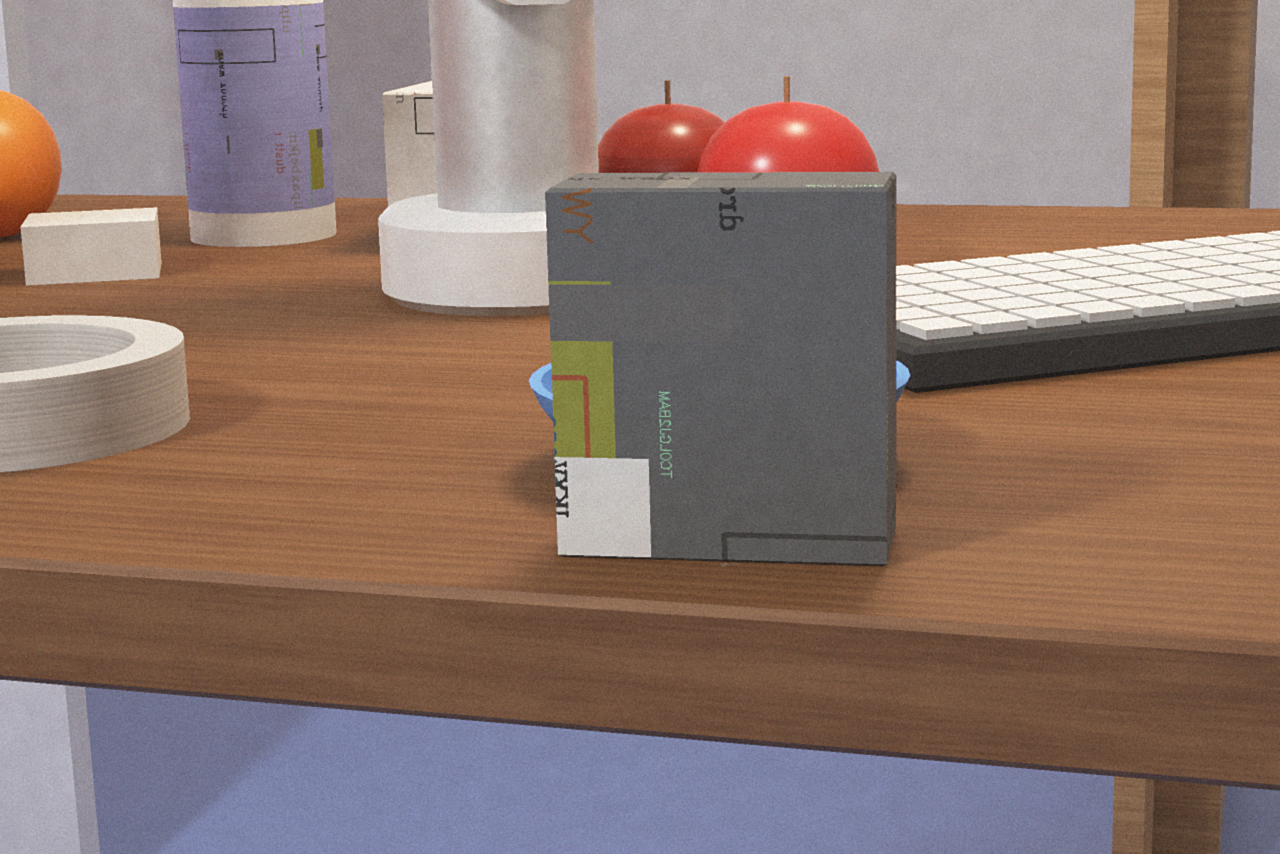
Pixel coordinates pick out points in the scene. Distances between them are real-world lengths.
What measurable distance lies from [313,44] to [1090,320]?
0.441 m

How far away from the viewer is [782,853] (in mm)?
2471

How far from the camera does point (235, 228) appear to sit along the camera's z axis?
37.84 inches

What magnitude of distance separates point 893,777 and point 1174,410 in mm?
2137

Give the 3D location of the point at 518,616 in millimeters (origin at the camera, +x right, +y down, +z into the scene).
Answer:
(-26, 40, 450)

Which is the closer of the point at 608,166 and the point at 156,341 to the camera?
the point at 156,341

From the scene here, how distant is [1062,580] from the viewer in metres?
0.448

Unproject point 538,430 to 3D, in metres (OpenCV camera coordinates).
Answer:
(-0.028, 0.001, 0.595)

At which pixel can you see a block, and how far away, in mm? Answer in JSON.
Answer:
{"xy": [91, 246], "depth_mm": 872}

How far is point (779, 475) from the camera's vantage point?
0.460 meters

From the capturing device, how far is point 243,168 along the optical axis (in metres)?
0.954

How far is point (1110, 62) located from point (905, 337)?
2549 mm

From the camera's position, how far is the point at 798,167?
2.645 ft

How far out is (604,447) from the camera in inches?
18.34

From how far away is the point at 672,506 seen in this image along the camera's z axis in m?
0.466

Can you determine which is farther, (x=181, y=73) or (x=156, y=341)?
(x=181, y=73)

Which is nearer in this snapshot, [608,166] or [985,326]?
[985,326]

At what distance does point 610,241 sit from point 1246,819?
225.6cm
